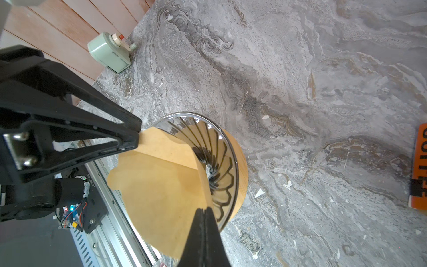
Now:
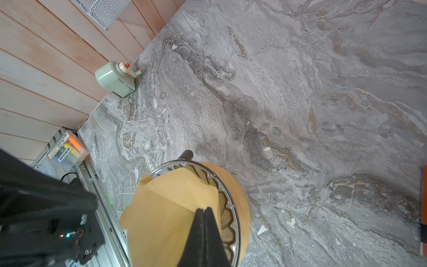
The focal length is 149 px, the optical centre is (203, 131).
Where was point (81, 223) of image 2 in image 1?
[84, 196]
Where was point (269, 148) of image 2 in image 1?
[267, 116]
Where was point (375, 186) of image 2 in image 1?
[370, 147]
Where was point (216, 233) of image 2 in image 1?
on the gripper
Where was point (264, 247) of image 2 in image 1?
[262, 208]
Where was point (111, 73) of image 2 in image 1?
[105, 45]
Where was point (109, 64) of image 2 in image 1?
[102, 35]
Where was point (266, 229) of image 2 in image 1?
[263, 192]
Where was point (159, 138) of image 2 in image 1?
[157, 112]
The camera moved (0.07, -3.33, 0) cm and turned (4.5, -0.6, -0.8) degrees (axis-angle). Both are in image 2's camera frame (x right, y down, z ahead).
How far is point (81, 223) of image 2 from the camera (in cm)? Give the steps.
Same point in image 1: (84, 196)
Lens distortion: small, but non-square pixels can throw off triangulation
Estimated depth ≈ 36.2 cm
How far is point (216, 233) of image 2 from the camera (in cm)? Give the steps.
Same point in image 1: it moves with the camera, so can't triangulate
Estimated depth ≈ 7.1 cm
